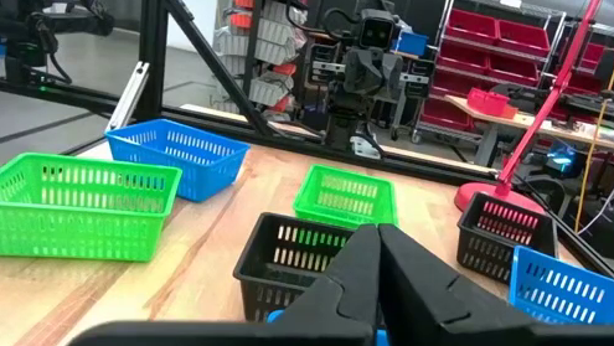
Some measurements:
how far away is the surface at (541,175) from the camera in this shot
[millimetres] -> About 3718 mm.
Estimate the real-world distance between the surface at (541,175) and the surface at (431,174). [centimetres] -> That's roughly 361.3 cm.
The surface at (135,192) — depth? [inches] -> 17.4 in.
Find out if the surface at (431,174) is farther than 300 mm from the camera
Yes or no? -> Yes.
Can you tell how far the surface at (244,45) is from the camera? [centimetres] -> I'd say 262.6 cm.
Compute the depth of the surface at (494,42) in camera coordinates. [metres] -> 3.568 m or so.
